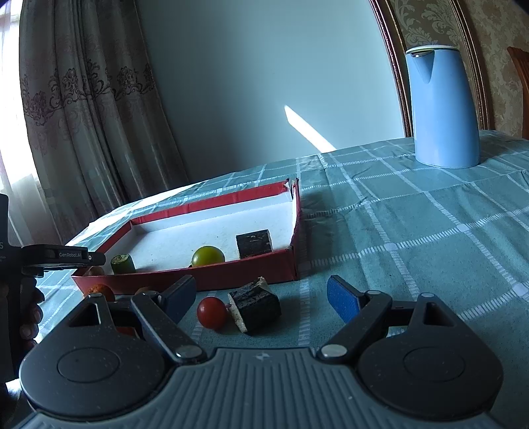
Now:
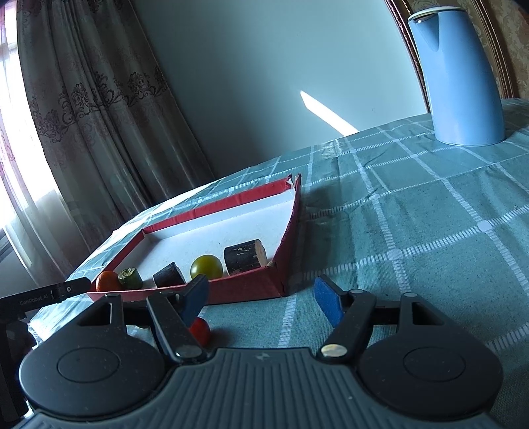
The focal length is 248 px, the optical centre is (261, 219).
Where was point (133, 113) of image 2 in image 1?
[118, 107]
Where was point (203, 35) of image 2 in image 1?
[198, 39]
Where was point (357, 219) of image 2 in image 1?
[353, 220]
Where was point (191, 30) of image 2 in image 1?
[187, 32]
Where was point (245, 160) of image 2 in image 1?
[221, 168]
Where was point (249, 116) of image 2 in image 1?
[231, 124]
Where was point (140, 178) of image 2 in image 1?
[117, 174]
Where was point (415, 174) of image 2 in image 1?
[400, 187]
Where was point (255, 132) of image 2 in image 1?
[235, 141]
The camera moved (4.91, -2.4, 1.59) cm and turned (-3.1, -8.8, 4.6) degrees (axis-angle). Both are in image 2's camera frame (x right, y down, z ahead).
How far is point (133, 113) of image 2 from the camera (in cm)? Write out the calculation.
Same point in image 1: (118, 107)
Lens distortion: too large to triangulate
Estimated depth ≈ 108.3 cm
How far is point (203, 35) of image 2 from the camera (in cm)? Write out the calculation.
Same point in image 1: (198, 39)
Lens distortion: too large to triangulate
Estimated depth ≈ 97.9 cm
